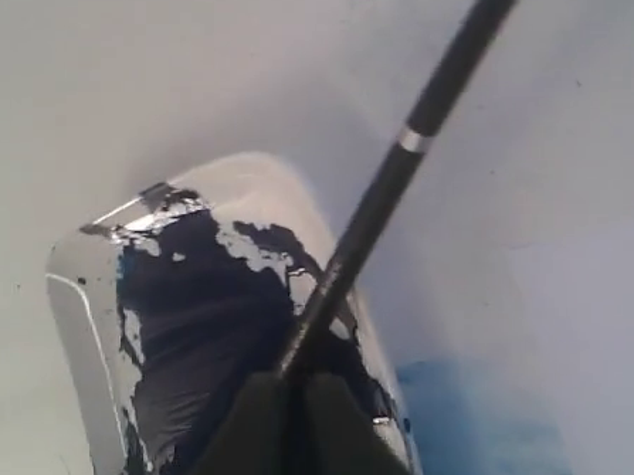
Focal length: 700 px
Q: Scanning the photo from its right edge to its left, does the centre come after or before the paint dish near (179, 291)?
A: before
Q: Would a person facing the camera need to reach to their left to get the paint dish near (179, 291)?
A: no
